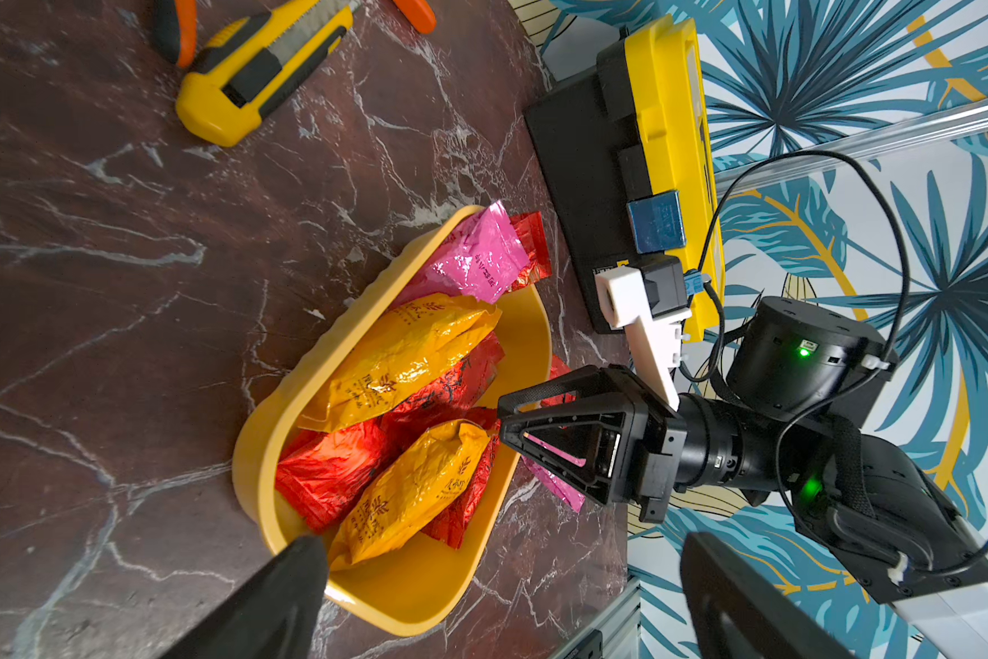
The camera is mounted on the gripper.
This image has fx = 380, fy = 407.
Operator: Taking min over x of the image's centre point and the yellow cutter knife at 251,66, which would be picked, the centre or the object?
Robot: the object
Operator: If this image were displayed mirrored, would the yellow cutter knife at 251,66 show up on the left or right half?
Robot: right
